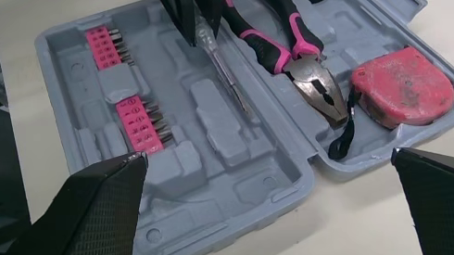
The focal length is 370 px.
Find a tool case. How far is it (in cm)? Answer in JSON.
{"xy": [232, 172], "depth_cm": 22.2}
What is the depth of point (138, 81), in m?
0.250
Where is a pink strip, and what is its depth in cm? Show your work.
Pixel: (135, 121)
Edges: (127, 133), (150, 121)
Span in the image = sqrt((150 - 127)^2 + (133 - 121)^2) = 26 px
Physical span ≈ 1.6 cm
Distance from the camera = focal length * physical span / span in the image = 370 * 1.6 / 26 = 22.8 cm
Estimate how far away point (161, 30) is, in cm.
29.6
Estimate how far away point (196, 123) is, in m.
0.239
